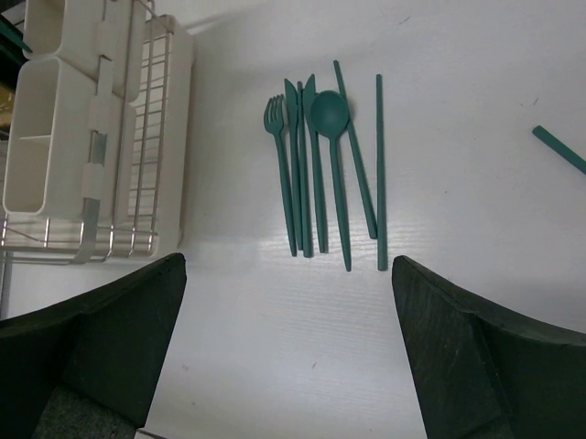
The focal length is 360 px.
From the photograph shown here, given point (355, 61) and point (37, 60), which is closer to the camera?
point (37, 60)

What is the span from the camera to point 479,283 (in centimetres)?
29.1

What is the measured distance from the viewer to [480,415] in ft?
0.250

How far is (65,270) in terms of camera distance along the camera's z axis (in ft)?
1.744

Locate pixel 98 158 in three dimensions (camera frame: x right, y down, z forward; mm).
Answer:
(-177, -51, 311)

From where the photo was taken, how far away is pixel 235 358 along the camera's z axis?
385 millimetres

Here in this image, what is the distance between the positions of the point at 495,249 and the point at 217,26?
407mm

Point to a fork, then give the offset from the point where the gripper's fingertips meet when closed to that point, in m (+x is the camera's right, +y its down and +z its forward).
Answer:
(281, 165), offset (-0.015, -0.074, 0.232)

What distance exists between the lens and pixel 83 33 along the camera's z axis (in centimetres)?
29.8

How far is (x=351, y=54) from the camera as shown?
1.194 feet

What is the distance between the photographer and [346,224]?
1.132 feet

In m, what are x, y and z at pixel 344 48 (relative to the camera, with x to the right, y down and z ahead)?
(0.045, -0.174, 0.368)

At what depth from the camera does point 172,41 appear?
409 mm

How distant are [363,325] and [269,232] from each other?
134 millimetres

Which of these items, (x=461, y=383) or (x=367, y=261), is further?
(x=367, y=261)

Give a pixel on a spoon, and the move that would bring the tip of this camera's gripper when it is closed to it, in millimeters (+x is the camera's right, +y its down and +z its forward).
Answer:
[329, 114], offset (34, -120, 207)

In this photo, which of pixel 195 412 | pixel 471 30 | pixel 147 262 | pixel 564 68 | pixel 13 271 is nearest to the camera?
pixel 564 68

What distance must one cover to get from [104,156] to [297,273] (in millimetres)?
211

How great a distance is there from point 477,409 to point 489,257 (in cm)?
24.2
